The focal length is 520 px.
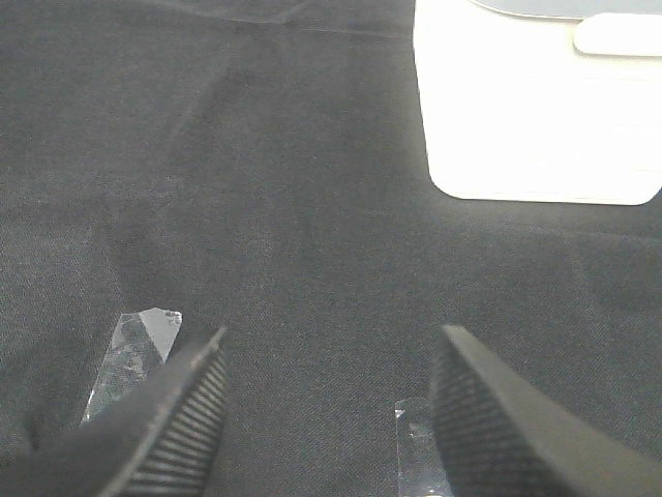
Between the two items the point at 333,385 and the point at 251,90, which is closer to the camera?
the point at 333,385

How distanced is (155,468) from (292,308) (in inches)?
12.93

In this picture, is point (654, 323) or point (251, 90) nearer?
point (654, 323)

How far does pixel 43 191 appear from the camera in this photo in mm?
473

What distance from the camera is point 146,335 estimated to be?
0.385 metres

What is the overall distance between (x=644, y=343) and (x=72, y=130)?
0.548 m

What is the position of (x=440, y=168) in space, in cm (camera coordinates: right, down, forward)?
(10.2, -5.8, 48.5)

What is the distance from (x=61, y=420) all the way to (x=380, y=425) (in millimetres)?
210

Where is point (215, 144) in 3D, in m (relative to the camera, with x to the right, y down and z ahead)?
(-0.116, -0.087, 0.522)

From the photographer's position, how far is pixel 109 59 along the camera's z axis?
1.995 ft

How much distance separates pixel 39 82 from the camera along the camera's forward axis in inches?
22.67

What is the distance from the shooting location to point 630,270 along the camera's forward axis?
441 millimetres

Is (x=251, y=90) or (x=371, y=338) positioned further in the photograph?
(x=251, y=90)

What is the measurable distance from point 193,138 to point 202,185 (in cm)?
6.9

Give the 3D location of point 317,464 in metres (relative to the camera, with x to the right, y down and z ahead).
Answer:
(-0.009, 0.149, 0.333)

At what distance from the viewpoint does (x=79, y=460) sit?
0.231 feet

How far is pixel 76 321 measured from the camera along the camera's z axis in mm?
390

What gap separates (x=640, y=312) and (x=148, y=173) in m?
0.442

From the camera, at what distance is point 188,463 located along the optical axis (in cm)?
9.1

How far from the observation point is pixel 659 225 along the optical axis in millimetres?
474

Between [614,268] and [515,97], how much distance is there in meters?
0.173
